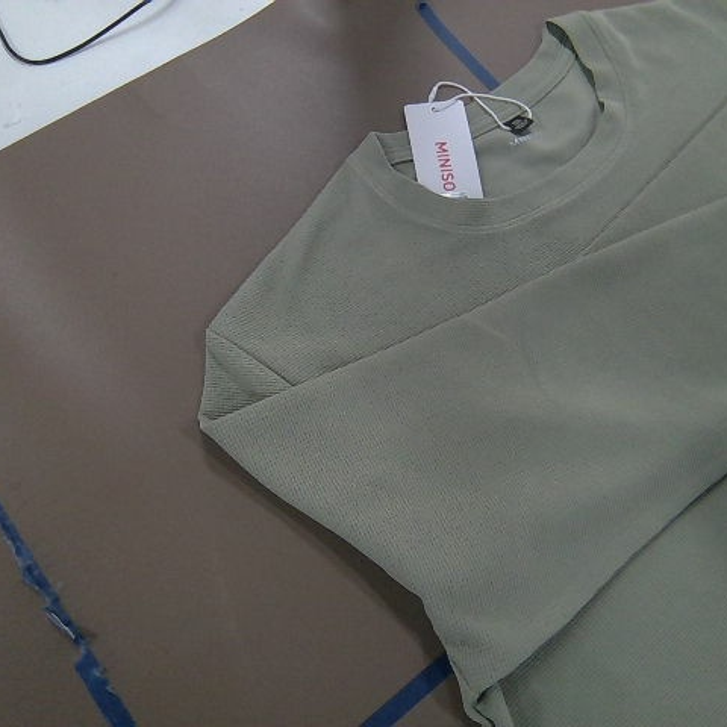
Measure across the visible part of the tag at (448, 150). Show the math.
Physical size ≈ 3.9 cm
Edges: (414, 157), (472, 146)
Apparent size = √((472 - 414)² + (157 - 146)²) = 59 px
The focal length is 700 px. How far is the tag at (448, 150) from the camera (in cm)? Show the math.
Distance from the camera = focal length × physical size / apparent size = 700 × 3.9 / 59 = 46.3 cm
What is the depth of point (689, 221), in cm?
45.0
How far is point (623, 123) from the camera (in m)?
0.477
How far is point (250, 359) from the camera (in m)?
0.400
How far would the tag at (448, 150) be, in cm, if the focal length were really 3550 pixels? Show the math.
Distance from the camera = focal length × physical size / apparent size = 3550 × 3.9 / 59 = 234.7 cm
